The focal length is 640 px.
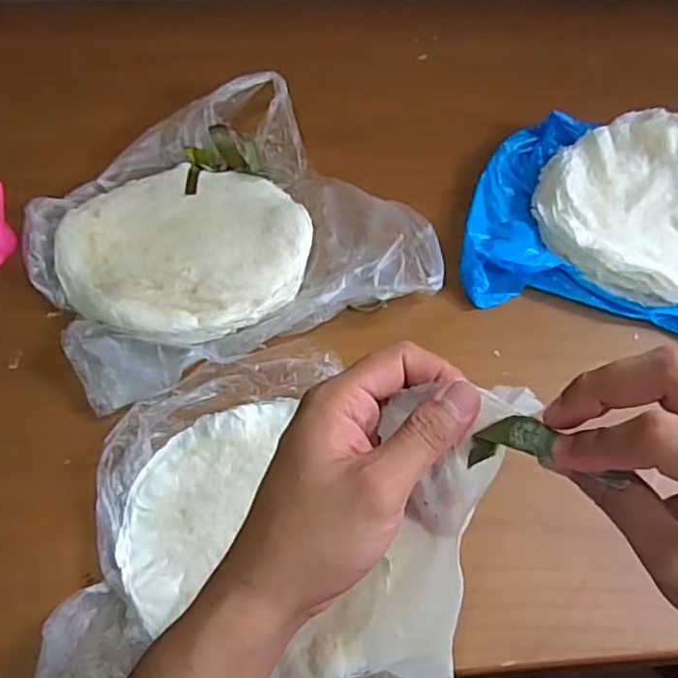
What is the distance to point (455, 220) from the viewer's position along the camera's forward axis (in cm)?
61.3

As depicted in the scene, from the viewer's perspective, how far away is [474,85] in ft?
2.512

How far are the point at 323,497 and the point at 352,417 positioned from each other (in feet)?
0.133

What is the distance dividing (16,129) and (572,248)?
22.30 inches

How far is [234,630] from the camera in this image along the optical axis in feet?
0.819

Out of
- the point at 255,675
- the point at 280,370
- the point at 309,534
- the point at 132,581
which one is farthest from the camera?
the point at 280,370

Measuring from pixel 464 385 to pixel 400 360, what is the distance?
0.032 metres

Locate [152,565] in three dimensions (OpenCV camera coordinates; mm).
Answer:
(-126, 154, 424)

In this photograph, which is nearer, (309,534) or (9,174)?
(309,534)

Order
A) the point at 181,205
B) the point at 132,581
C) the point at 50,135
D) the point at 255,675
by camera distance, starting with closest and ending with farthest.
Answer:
1. the point at 255,675
2. the point at 132,581
3. the point at 181,205
4. the point at 50,135

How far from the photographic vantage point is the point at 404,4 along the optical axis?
0.842 metres

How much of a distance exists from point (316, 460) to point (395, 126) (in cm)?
54.3

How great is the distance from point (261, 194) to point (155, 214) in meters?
0.097

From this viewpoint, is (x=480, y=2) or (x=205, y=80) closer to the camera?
(x=205, y=80)

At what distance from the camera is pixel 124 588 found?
40.8cm

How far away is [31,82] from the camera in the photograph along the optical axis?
75.0cm

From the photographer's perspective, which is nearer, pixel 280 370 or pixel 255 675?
pixel 255 675

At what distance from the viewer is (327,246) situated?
58.9 centimetres

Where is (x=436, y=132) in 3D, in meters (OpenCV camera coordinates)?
(0.105, -0.216, 0.710)

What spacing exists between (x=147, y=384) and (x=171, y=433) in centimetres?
4.8

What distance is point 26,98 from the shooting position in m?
0.732

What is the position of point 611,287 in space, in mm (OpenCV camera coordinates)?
(241, -44, 568)

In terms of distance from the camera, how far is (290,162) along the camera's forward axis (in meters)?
0.650
